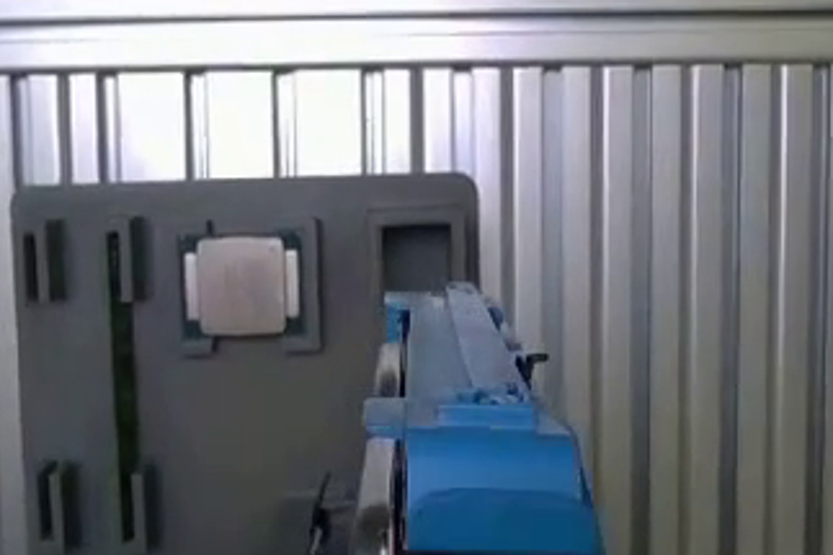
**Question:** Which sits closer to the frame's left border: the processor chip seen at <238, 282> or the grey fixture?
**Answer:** the grey fixture

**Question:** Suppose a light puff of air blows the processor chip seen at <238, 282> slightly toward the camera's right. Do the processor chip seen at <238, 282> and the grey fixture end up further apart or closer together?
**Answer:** further apart

